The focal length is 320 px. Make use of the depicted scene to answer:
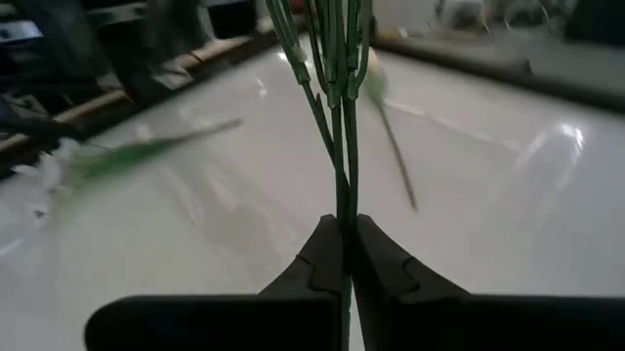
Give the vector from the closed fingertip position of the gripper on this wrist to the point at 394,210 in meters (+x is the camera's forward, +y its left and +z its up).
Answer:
(0.211, -0.067, -0.016)

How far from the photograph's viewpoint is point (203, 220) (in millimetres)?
350

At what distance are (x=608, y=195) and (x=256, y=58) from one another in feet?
1.904

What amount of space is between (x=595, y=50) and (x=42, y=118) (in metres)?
2.697

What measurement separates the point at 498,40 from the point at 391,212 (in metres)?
2.494

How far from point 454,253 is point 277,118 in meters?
0.307

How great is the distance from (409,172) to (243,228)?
193 millimetres

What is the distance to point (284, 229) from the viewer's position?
0.324 meters

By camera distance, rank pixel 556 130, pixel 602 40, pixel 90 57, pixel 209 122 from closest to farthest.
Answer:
pixel 90 57
pixel 556 130
pixel 209 122
pixel 602 40

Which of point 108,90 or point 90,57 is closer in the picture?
point 90,57

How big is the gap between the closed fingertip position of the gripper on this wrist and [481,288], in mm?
199

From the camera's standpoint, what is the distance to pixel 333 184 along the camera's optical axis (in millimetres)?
359

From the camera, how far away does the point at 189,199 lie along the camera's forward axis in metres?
0.376

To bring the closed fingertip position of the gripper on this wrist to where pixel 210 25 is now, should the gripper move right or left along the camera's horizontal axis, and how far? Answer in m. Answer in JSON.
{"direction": "left", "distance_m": 0.096}

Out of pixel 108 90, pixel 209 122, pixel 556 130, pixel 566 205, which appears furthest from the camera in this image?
pixel 108 90

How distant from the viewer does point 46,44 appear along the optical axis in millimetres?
227

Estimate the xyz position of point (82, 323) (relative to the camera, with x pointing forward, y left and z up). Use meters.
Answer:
(0.283, 0.214, -0.134)

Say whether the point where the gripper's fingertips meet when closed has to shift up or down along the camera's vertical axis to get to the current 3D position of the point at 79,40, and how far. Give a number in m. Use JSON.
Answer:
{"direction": "up", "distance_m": 0.118}

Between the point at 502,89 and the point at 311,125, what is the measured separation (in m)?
0.271

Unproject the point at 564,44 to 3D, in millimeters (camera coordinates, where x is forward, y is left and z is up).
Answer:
(2047, -1627, 872)

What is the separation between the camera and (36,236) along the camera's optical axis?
0.366m

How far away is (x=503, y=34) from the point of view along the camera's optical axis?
2286 mm

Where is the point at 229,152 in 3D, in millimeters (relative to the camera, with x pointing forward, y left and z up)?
(430, 120, 33)

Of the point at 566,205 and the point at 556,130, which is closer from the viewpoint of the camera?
the point at 566,205

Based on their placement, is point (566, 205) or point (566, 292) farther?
point (566, 205)

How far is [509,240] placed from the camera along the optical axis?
0.275 m

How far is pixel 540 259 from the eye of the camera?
0.257 metres
